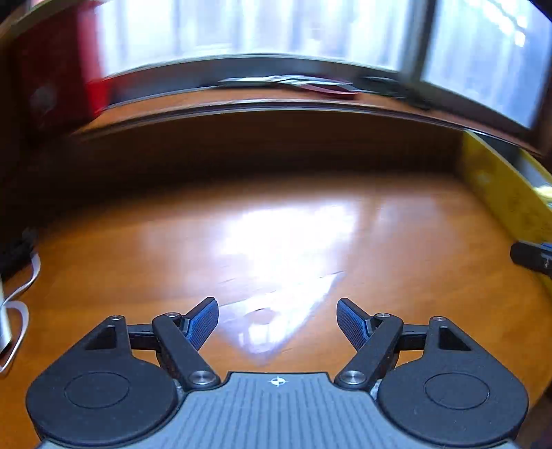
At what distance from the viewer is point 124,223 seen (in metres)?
0.276

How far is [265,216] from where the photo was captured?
0.973ft

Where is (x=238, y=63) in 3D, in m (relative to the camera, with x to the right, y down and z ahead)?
(-0.073, -0.305, 0.375)

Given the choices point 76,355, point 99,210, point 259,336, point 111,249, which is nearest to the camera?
point 76,355

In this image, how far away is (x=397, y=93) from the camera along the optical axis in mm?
408

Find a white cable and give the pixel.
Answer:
[25, 317]

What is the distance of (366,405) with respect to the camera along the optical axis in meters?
0.047

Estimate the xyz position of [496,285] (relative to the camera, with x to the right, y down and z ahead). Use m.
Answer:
(0.286, 0.065, 0.246)

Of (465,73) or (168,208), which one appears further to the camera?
(465,73)

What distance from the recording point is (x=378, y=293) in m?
0.235

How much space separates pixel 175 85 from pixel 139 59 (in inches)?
5.85

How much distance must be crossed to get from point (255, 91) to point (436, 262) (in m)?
0.337

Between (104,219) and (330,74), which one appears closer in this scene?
(104,219)

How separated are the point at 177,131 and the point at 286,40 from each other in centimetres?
35.1

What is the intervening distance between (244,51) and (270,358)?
55.2 centimetres

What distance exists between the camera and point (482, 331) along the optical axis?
7.98 inches

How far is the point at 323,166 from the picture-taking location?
14.87 inches

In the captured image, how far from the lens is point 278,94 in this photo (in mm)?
327
